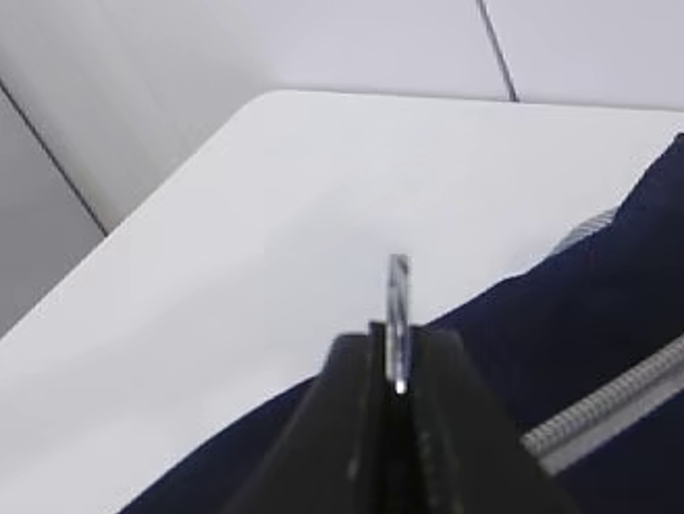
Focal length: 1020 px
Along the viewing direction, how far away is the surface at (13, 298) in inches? 47.9
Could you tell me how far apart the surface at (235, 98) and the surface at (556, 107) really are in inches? 13.6
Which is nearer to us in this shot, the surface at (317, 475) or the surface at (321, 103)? surface at (317, 475)
